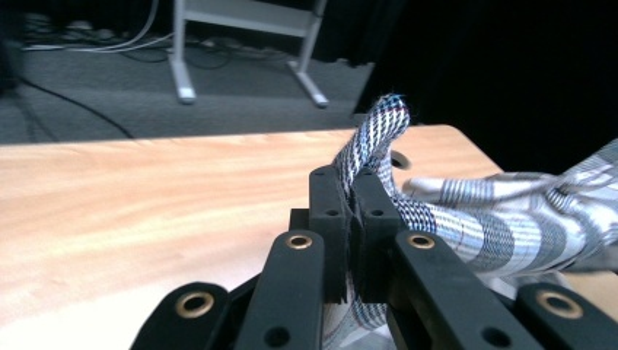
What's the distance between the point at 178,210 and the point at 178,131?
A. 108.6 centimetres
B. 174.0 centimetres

A

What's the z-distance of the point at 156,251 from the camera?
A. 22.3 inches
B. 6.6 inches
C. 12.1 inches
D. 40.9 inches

C

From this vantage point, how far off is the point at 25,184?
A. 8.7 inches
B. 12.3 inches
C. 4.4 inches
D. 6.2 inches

B

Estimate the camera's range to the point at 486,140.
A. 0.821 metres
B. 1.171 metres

B

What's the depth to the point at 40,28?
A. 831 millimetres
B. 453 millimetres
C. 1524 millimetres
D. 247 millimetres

C

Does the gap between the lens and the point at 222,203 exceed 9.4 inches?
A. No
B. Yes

B

